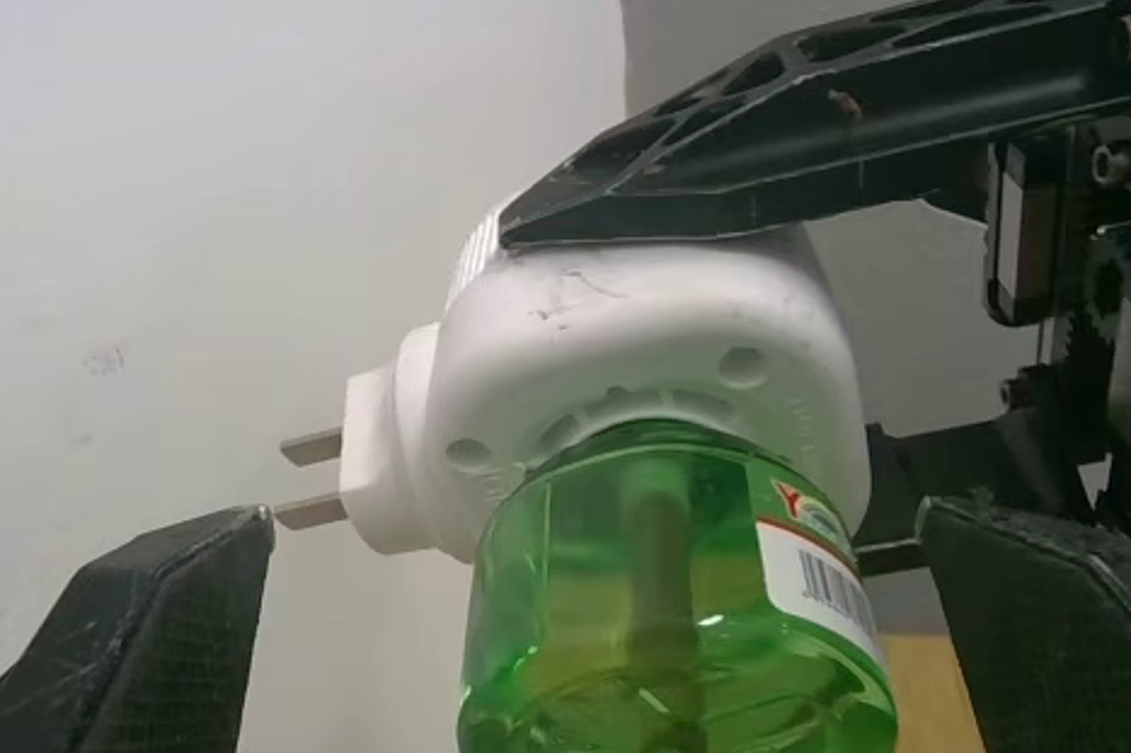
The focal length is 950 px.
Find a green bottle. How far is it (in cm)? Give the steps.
Pixel: (676, 676)
Edge pixels: (468, 636), (875, 636)
Size in the image = 875 - 468 = 407 px
True size ~ 4.0 cm
Depth = focal length * true size / size in the image = 950 * 4.0 / 407 = 9.3 cm
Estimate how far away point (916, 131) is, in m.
0.10
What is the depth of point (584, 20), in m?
0.58
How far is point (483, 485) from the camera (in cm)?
11.2
